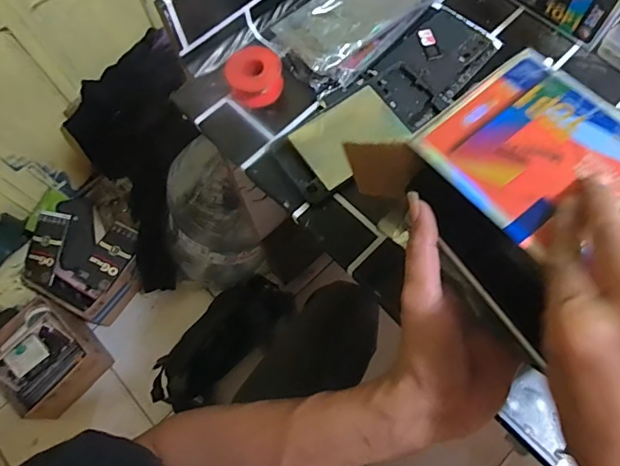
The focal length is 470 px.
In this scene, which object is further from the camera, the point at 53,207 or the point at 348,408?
the point at 53,207

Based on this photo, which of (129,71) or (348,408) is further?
(129,71)

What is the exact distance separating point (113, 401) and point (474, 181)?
42.86 inches

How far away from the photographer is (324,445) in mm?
306

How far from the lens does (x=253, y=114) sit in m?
0.46

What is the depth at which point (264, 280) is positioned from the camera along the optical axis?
44.04 inches

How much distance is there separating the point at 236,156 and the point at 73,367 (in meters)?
0.83

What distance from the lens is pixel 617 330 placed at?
179mm

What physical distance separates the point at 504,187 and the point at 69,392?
42.56 inches

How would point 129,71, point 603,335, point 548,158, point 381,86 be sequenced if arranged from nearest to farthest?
point 603,335, point 548,158, point 381,86, point 129,71

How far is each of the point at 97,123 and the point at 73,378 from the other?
1.905ft

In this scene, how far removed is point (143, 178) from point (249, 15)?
77.7 centimetres

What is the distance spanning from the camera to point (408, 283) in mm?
282

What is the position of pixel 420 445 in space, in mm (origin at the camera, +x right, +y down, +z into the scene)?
(67, 128, 285)

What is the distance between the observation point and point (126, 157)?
1.15m

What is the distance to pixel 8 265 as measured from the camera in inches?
43.54

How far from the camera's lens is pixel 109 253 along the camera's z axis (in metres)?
1.10

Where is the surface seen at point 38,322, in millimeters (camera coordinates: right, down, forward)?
(-599, 198, 1043)

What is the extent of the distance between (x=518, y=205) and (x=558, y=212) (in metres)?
0.02

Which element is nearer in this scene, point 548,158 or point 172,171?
point 548,158

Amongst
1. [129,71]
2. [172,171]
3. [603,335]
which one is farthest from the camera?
[129,71]

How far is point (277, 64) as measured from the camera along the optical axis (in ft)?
1.54

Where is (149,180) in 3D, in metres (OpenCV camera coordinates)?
(-0.395, -0.130, 1.160)
